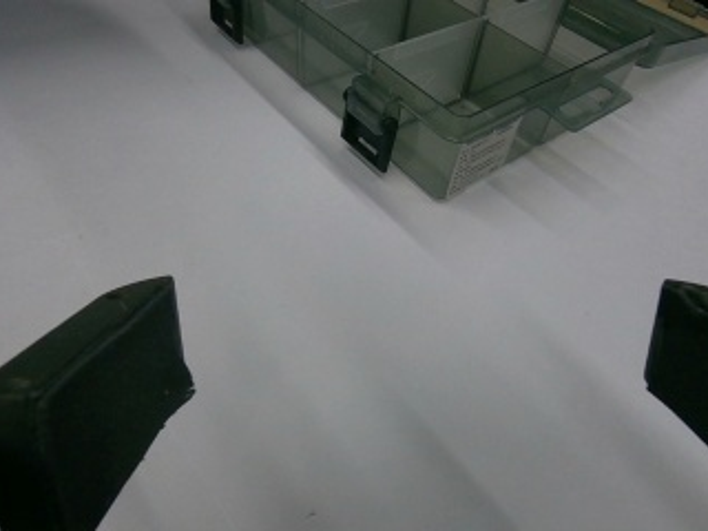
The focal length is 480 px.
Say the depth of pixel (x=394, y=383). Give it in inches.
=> 5.7 in or so.
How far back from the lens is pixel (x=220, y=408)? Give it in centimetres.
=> Estimated at 13.7 cm.
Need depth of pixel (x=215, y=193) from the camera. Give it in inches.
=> Roughly 7.4 in from the viewpoint.
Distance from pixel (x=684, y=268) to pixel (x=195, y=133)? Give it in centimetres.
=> Estimated: 20.6 cm.
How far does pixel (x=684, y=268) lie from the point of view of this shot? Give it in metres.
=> Its depth is about 0.180 m.
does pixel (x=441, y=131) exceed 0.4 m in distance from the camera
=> no
